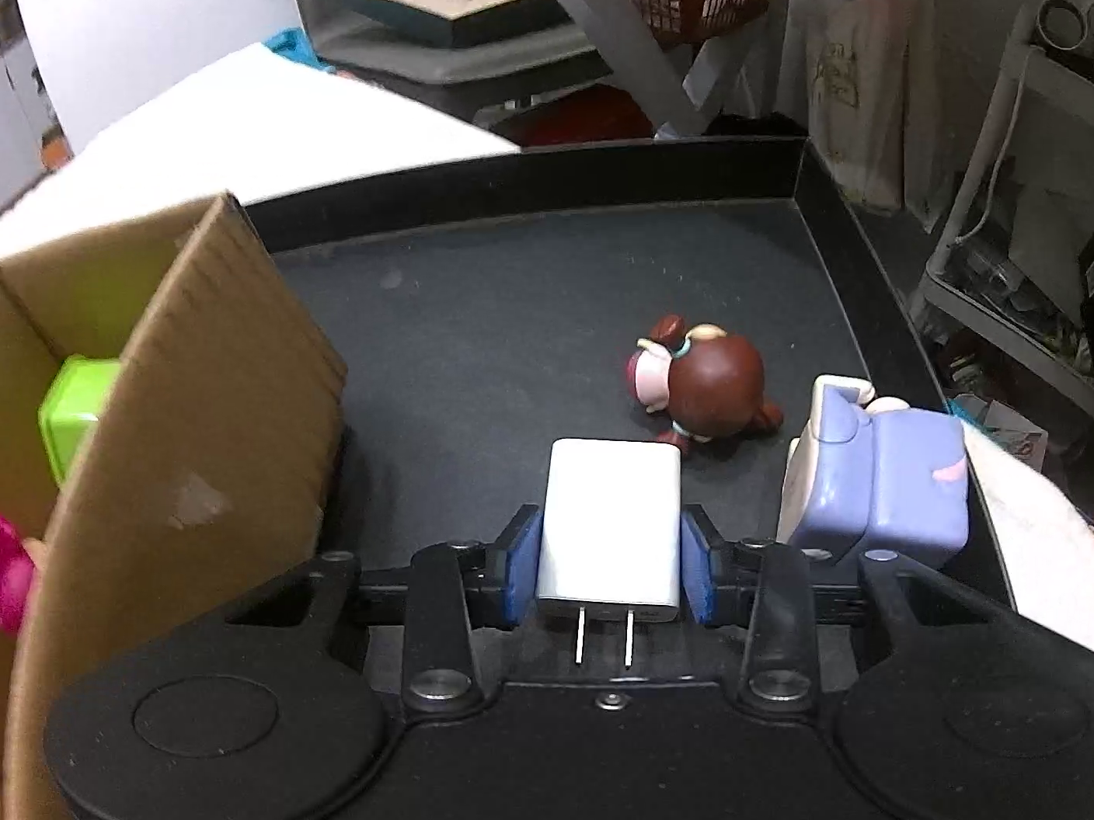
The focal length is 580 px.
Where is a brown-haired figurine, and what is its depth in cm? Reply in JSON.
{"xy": [701, 375], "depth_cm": 16.7}
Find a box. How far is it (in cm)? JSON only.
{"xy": [196, 491], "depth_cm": 10.8}
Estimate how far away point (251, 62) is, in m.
0.51
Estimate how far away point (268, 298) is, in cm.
13.8
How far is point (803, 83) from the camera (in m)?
0.66
